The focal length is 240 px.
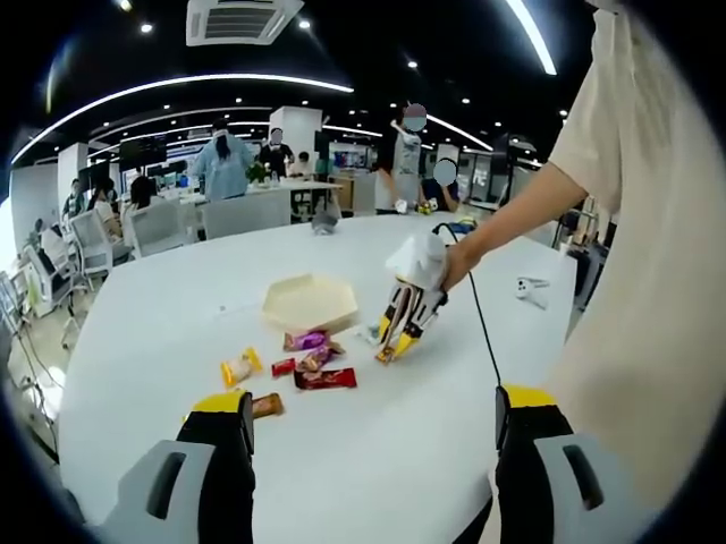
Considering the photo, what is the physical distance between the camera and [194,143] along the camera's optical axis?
13.821 feet

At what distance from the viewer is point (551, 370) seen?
0.375 metres

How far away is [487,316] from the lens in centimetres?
54.7

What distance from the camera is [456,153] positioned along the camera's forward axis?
17.212 feet

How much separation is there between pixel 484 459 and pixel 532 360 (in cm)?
26.6

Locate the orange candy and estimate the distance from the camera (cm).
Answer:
(386, 354), 39.8 cm

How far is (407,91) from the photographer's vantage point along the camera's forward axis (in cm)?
375.5

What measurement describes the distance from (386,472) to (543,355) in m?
0.424

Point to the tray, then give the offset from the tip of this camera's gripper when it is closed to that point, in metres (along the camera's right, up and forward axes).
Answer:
(310, 304), offset (-0.130, -0.004, 0.403)

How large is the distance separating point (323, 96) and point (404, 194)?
4598mm

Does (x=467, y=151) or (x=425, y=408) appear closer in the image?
(x=425, y=408)

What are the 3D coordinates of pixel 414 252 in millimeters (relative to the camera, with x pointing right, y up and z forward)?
(58, 35, 303)

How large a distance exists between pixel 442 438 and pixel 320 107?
6.442 m

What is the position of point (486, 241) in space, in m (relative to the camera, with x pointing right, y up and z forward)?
(0.178, 0.058, 0.333)

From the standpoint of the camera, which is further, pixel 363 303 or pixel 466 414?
pixel 363 303

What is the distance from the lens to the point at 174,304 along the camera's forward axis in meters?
0.458

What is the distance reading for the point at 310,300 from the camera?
21.27 inches

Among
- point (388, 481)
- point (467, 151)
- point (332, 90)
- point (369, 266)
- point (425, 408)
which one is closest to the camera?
point (388, 481)

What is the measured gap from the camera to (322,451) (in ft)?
0.791
